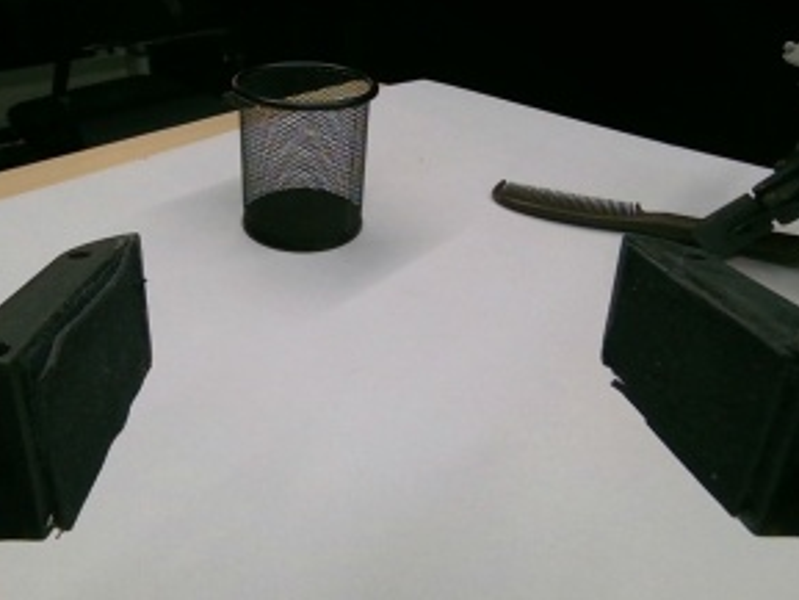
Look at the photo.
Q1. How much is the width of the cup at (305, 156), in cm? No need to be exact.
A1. Probably around 8cm.

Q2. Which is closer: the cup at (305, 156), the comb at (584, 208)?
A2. The cup, I think.

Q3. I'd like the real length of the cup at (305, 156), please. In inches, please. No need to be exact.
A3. It's 5in long.

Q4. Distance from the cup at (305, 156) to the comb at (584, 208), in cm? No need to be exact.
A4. That's roughly 21cm.

